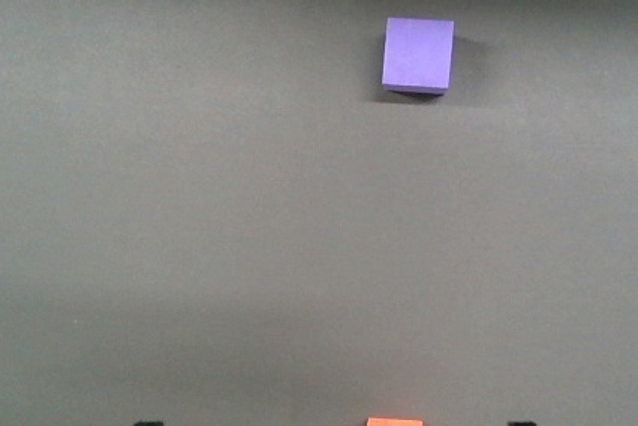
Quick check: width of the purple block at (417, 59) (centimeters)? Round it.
Around 6 centimeters across.
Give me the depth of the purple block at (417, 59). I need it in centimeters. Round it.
53 centimeters from the camera.
